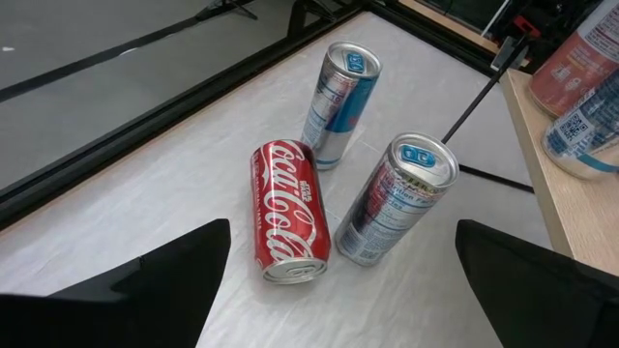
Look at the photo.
If this picture were rotated 180 degrees, would the red can seen at (291, 230) end up to the left or right of the slim can seen at (581, 136)?
Right.
When packing items in order from the camera's right side to its left side, would the gripper be packed after the slim can seen at (581, 136)?
Yes.
If you scatter-plot the objects' pixel coordinates on matplotlib's default y-up axes without inverting them, which of the slim can seen at (581, 136) or the red can seen at (291, 230) is plotted higher?
The red can.
Scanning this photo from top to bottom, which do you reach first, the slim can seen at (581, 136) or the red can seen at (291, 230)?
The slim can.
